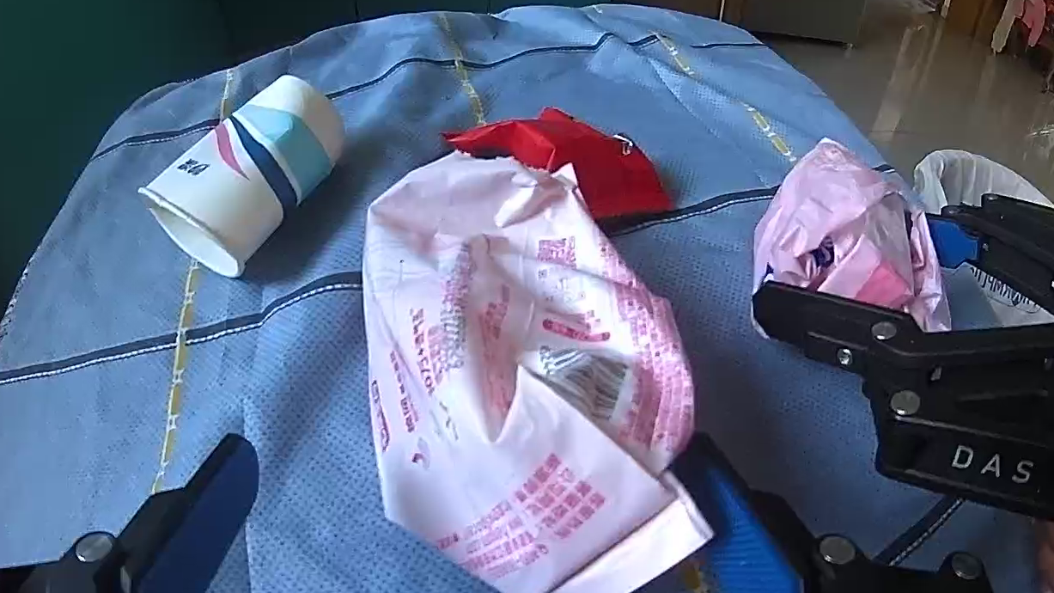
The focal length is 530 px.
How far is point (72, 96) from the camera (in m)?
0.653
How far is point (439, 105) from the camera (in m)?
0.279
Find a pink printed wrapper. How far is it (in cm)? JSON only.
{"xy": [530, 378], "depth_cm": 9.4}
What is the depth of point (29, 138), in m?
0.547
